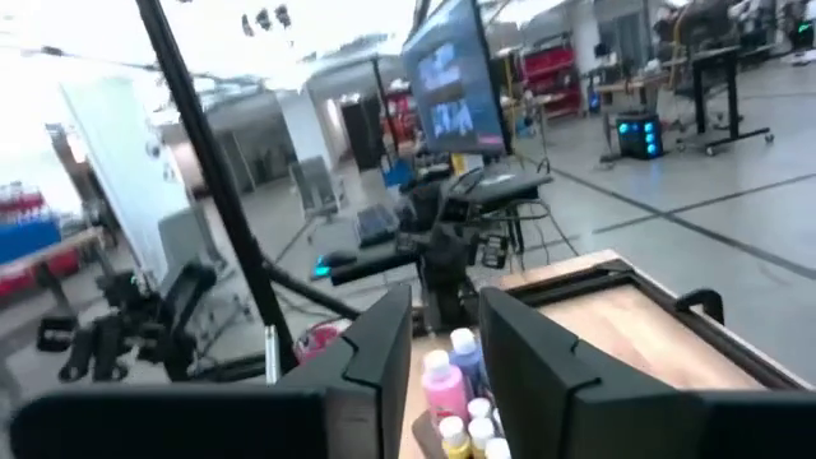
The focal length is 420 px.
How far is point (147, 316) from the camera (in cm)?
80.1
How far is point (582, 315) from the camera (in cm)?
78.2
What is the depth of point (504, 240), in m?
0.683
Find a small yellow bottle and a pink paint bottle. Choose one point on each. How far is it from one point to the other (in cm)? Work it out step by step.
Small yellow bottle: pixel (451, 425), depth ≈ 47.3 cm
Pink paint bottle: pixel (443, 380), depth ≈ 49.0 cm
Difference across the image ≈ 4.6 cm
Depth difference = 49.0 - 47.3 = 1.7 cm
Distance = √(difference across the image² + depth difference²) = √(4.6² + 1.7²) = 4.9 cm
